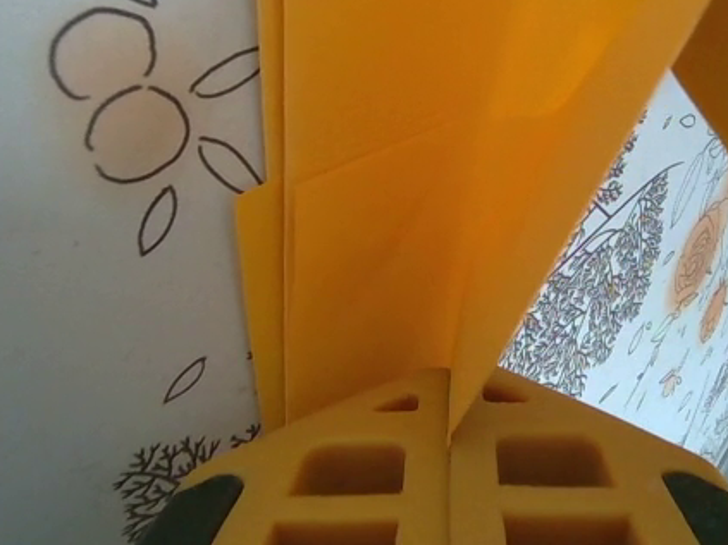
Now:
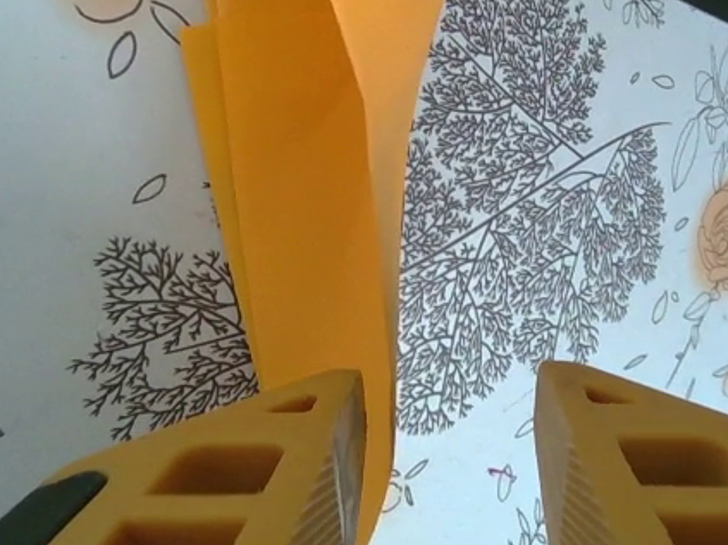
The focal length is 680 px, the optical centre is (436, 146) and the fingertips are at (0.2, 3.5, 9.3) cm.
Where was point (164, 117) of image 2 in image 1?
[207, 288]
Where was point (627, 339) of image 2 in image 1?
[606, 376]
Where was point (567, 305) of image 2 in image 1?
[568, 362]
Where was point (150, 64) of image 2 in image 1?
[194, 222]
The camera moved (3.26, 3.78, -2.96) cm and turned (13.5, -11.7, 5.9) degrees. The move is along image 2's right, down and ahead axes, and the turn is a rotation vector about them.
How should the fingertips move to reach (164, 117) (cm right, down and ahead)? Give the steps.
Same point in image 1: (207, 288)
Lens distortion: small
Without the rotation = (207, 288) rotated by (-13.5, 11.7, -5.9) degrees = (366, 474)
Shift in y = 474 − 117 = 357 px
Pixels from centre = 474 − 146 = 328 px
Depth = (focal length × move down − pixels from centre × move ahead) ÷ shift = (680 × 3.78 − 328 × (-2.96)) ÷ 357 = (2570.4 − (-970.88)) ÷ 357 = 3541.28 ÷ 357 = 9.9 cm
Right of the camera = (x − centre x) × depth ÷ focal length = (164 − 436) × 9.9 ÷ 680 = -4.0 cm
Down from the camera = (y − centre y) × depth ÷ focal length = (117 − 146) × 9.9 ÷ 680 = -0.4 cm
Offset = (right, down, depth) − fingertips = (-4.0, -0.4, 9.9) − (0.2, 3.5, 9.3) = (-4.2, -3.9, 0.6) cm
Would closing now pinch that exact spot? no
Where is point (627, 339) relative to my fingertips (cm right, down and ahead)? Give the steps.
Same point in image 1: (606, 376)
Lens distortion: small
Without the rotation = (606, 376) rotated by (-13.5, 11.7, -5.9) degrees = (834, 573)
Shift in y = 573 − 339 = 234 px
Pixels from centre = 573 − 146 = 427 px
Depth = (focal length × move down − pixels from centre × move ahead) ÷ shift = (680 × 3.78 − 427 × (-2.96)) ÷ 234 = (2570.4 − (-1263.92)) ÷ 234 = 3834.32 ÷ 234 = 16.4 cm
Right of the camera = (x − centre x) × depth ÷ focal length = (627 − 436) × 16.4 ÷ 680 = 4.6 cm
Down from the camera = (y − centre y) × depth ÷ focal length = (339 − 146) × 16.4 ÷ 680 = 4.7 cm
Offset = (right, down, depth) − fingertips = (4.6, 4.7, 16.4) − (0.2, 3.5, 9.3) = (4.4, 1.2, 7.1) cm
Would closing now pinch that exact spot? no
